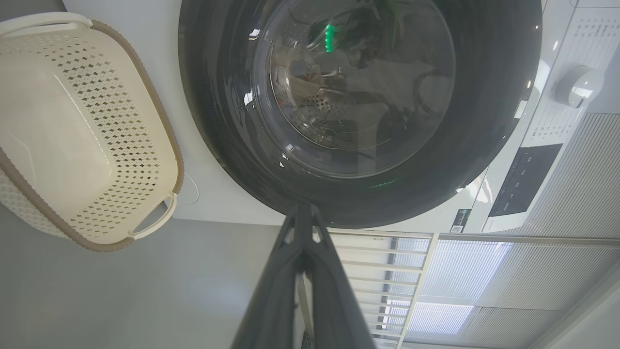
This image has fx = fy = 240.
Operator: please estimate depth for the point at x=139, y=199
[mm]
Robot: 412 mm
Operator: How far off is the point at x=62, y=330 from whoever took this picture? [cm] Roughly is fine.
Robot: 35 cm
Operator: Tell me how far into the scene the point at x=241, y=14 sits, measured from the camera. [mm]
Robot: 290 mm
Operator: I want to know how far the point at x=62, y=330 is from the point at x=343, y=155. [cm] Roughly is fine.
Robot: 54 cm
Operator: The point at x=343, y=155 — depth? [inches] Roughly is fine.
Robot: 16 in
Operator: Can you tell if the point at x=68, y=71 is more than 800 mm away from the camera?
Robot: no
